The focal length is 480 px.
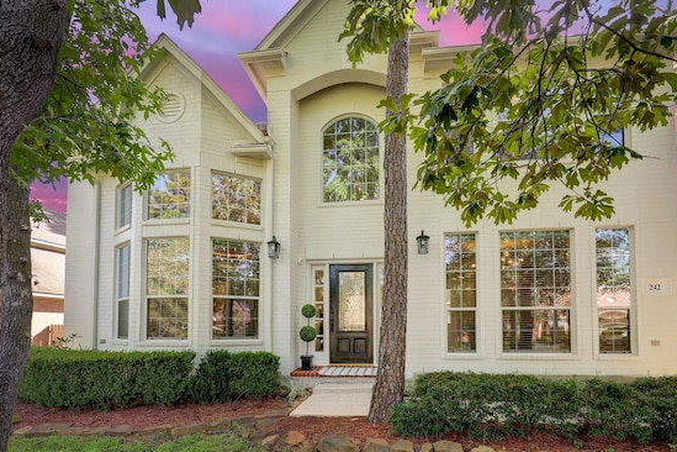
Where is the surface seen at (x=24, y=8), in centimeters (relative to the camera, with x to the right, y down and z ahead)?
(-148, -103, 223)

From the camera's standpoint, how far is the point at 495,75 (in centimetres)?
308

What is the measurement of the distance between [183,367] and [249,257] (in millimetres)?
2512

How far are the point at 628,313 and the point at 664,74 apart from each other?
6873 millimetres

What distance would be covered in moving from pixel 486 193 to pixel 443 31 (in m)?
5.86

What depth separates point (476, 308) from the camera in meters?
9.00

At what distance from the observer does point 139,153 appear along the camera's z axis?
525 cm

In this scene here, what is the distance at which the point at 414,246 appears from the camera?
926cm

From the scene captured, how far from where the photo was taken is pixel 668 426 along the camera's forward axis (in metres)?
5.25

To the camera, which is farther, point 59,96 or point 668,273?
point 668,273

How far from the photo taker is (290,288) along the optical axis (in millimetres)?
9556

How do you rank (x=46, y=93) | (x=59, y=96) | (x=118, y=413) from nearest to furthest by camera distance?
(x=46, y=93)
(x=59, y=96)
(x=118, y=413)

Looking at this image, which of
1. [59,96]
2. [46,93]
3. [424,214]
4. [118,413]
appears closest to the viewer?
[46,93]

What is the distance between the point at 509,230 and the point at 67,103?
295 inches

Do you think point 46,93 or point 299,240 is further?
point 299,240

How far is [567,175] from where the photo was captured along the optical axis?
4.27 meters

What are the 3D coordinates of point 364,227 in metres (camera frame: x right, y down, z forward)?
(0.54, 0.04, 9.91)

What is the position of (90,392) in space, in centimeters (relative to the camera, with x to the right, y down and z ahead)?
(-404, 270, 786)

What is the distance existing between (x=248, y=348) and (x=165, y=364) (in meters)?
1.76

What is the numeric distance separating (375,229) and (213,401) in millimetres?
4442

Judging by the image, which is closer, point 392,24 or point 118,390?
point 392,24

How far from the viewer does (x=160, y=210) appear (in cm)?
935

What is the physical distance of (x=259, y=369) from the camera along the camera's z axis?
8276 millimetres
